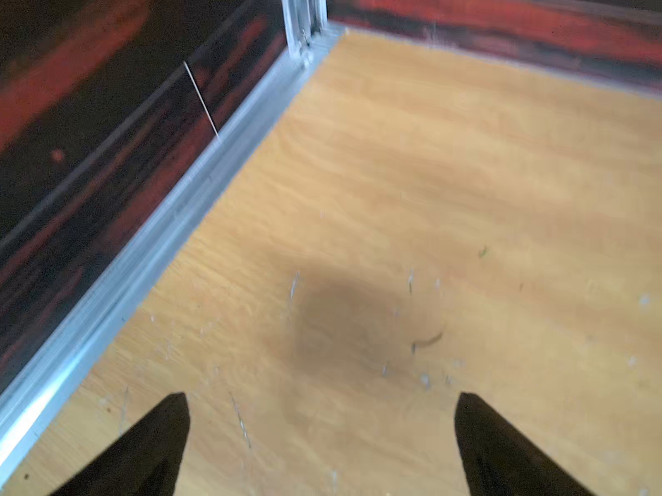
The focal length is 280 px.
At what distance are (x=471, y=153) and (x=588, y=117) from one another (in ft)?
0.39

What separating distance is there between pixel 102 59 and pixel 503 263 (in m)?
0.33

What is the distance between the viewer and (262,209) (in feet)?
0.78

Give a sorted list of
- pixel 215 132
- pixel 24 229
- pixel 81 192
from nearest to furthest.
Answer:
pixel 24 229, pixel 81 192, pixel 215 132

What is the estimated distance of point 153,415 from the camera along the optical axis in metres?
0.07

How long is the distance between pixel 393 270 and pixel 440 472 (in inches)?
4.54

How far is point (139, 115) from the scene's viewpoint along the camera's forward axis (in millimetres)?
236

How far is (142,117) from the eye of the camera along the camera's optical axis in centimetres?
23.8

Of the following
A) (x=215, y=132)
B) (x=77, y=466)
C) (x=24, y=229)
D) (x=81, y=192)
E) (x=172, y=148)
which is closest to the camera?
(x=77, y=466)

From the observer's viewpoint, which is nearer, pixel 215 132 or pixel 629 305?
pixel 629 305

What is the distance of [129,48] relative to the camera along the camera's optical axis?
21.3cm

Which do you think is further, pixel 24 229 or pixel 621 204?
pixel 621 204

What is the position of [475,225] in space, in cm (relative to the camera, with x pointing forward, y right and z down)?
(22.5, 11.2, -1.6)

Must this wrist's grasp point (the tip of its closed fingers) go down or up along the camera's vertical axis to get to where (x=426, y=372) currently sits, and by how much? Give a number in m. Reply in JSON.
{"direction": "down", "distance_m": 0.023}

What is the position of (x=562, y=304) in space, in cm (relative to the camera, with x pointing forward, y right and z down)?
(19.7, 15.6, 3.6)

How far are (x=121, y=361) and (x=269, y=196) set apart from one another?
160 mm

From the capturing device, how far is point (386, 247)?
0.22 metres

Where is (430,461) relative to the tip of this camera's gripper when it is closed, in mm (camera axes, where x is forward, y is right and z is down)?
(65, 61, 62)

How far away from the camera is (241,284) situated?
0.21 metres

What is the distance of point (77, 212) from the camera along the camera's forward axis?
0.22 metres

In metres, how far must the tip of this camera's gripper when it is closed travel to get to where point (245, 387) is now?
0.10

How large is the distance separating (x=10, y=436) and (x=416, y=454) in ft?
0.89

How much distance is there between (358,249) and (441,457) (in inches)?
5.18

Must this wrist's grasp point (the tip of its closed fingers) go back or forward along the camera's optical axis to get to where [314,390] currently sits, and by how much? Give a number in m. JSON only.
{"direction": "forward", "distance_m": 0.081}

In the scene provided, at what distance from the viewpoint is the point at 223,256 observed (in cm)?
22.0

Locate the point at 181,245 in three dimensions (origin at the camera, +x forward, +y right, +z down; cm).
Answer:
(22.7, -12.5, -0.2)

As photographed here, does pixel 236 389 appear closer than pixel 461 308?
Yes
